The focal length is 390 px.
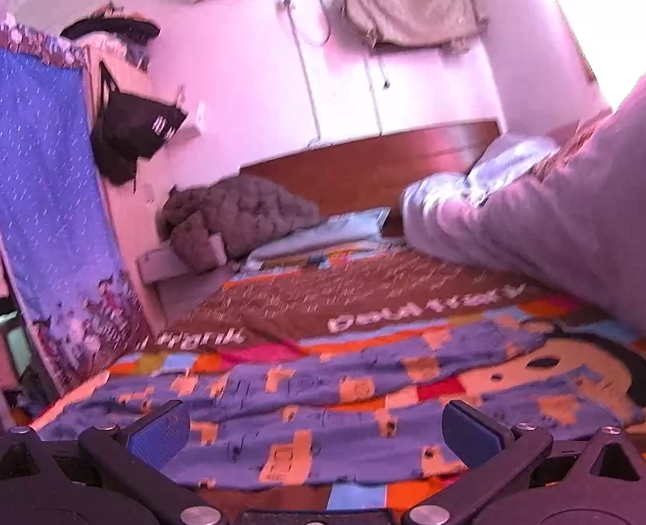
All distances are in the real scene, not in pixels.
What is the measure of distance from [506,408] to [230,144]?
2159 millimetres

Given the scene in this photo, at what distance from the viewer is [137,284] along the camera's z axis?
1.63 metres

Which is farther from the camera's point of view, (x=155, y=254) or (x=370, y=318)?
(x=155, y=254)

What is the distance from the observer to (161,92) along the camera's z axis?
7.132 feet

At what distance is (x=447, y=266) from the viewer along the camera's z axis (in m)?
1.03

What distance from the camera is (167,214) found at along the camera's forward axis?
74.45 inches

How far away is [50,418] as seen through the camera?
43.5 centimetres

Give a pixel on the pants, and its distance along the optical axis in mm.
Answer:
(311,394), 441 mm

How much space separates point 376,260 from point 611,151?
3.441ft

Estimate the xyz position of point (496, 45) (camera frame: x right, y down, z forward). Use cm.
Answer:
(96.3, -124.9, 179.5)

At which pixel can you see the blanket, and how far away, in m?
[572, 373], 0.345 m

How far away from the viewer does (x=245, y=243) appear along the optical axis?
1.70m

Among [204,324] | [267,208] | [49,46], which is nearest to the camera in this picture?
[204,324]

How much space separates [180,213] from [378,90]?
4.186 ft

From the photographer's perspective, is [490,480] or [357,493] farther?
[357,493]

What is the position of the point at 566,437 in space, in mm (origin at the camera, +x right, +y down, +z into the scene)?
(193, 130, 240)

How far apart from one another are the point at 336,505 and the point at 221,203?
5.341 feet

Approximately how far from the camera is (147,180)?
190.2 centimetres

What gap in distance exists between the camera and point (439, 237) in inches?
45.13
